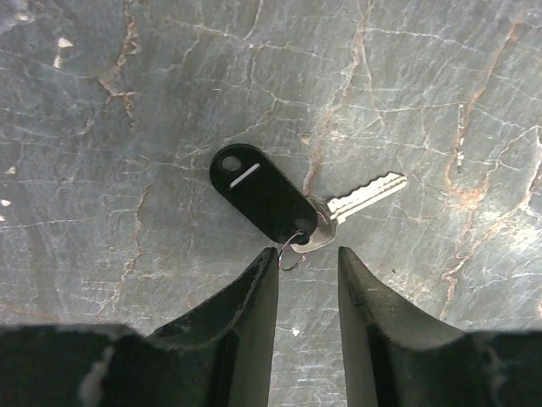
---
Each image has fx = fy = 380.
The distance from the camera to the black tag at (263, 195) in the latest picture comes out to 13.8 cm.
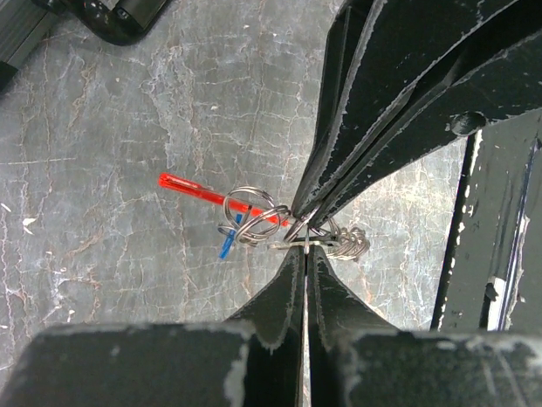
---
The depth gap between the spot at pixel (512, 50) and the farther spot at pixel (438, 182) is 25.8 cm.
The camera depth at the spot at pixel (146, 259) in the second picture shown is 29.7 cm.
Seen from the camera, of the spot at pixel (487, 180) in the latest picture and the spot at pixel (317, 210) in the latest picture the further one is the spot at pixel (487, 180) in the latest picture.
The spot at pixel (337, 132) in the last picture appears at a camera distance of 11.0 cm.
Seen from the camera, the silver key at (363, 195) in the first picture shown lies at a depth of 14.5 cm.
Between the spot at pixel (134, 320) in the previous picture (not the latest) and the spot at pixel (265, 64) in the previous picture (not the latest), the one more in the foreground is the spot at pixel (265, 64) in the previous picture (not the latest).
